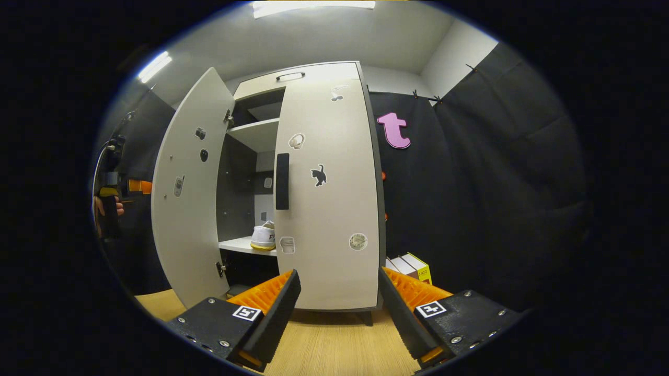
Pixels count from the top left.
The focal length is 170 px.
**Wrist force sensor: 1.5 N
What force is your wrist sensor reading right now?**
My wrist force sensor is reading 1.5 N.

**Which is nearest the camera out of the point at [315, 215] and the pale shoe cabinet at pixel [313, 78]?**
The point at [315, 215], it seems.

**What's the distance from my viewpoint to the point at [255, 251], in centimetres? Round it.**
That's 43 cm.

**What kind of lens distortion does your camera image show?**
Strong fisheye distortion

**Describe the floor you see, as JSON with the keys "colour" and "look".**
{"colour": "light brown", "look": "wood-like"}

**Estimate how far the pale shoe cabinet at pixel [313, 78] lies from the white shoe at pixel [263, 237] in the physical scene. [centimetres] Round it.**
Roughly 62 cm.

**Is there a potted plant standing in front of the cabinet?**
No, there is no potted plant in front of the cabinet.

**the white shoe at pixel [263, 237] vs the point at [464, 172], which is further away**
The point at [464, 172], I'd say.

